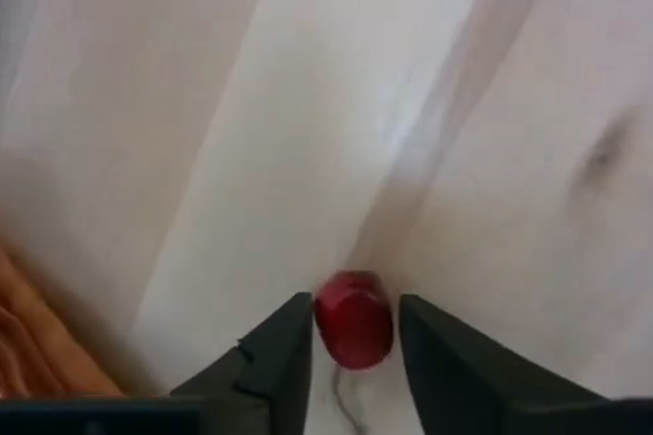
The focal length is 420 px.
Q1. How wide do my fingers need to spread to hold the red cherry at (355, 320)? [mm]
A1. 17

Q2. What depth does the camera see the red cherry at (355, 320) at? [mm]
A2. 100

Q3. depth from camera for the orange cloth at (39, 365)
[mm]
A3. 102

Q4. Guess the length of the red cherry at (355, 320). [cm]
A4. 2.5

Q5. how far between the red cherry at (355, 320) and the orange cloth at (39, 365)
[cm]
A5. 7.8

